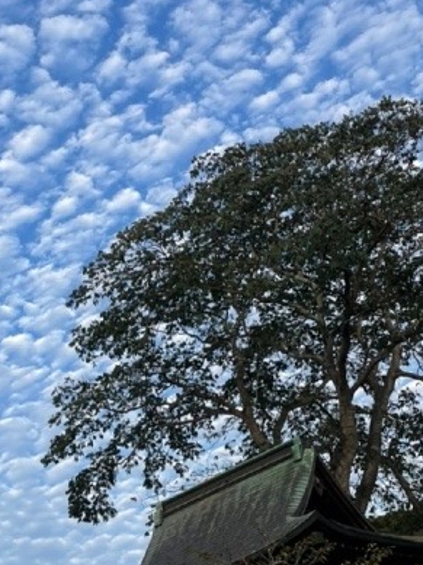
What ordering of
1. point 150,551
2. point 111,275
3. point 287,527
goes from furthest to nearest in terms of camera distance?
point 111,275 → point 150,551 → point 287,527

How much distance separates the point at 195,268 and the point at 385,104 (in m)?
6.26

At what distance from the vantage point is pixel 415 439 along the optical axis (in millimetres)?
24142

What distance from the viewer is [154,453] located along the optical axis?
24950mm

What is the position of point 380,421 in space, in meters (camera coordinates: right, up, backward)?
(3.90, -3.21, -23.56)

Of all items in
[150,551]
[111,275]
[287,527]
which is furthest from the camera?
[111,275]

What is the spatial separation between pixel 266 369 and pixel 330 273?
11.8 ft

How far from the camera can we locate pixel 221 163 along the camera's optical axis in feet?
82.8

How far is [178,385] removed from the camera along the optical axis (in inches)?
980

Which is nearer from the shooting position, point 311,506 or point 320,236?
point 311,506

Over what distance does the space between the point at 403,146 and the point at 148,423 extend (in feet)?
30.7

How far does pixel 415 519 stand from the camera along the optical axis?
91.0ft

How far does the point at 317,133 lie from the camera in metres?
24.5

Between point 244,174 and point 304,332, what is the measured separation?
166 inches

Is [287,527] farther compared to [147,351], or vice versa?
[147,351]

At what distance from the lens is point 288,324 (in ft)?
80.0

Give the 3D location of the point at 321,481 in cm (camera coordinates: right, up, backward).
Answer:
(204, -371, -1896)

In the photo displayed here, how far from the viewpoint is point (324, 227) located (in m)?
22.2

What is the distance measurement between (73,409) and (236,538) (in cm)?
716

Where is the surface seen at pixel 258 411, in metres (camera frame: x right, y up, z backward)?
(1.14, -3.23, -25.11)

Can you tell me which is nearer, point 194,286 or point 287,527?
point 287,527

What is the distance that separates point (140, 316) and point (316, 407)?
4970 millimetres

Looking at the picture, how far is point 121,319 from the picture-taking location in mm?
24431
